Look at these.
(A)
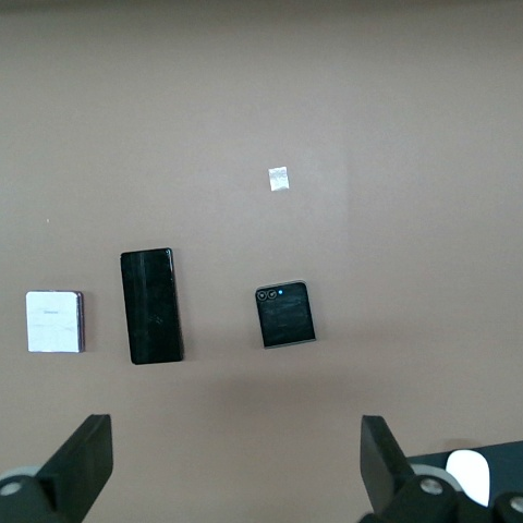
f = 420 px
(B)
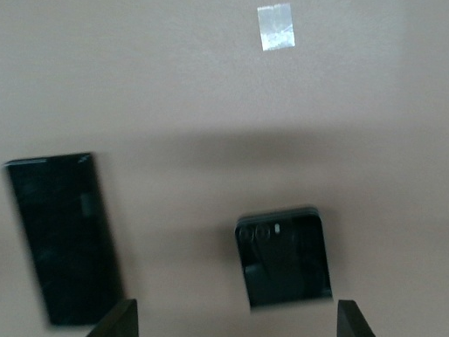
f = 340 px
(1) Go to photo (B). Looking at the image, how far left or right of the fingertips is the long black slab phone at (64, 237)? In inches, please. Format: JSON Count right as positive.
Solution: {"right_in": -6.2}
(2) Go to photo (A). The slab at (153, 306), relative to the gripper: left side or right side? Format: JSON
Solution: {"value": "left"}
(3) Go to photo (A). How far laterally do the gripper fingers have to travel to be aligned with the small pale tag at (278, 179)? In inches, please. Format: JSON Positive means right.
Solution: {"right_in": 1.1}
